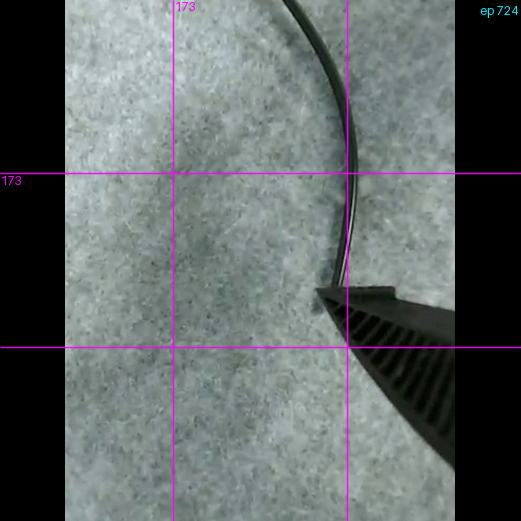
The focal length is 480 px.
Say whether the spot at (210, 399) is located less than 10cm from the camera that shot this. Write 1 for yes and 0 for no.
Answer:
0
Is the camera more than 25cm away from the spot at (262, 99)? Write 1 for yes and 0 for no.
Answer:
0
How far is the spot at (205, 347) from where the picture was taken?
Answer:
16.5cm
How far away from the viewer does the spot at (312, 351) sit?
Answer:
16.1cm
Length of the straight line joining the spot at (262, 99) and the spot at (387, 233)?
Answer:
6.5cm
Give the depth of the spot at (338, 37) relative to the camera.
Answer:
17.0cm
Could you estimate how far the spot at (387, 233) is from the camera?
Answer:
16.1cm
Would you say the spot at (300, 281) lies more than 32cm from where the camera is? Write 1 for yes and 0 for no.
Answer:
0
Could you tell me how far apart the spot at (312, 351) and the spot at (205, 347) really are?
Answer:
3.7cm
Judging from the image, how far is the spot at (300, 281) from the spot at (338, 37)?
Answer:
8.8cm
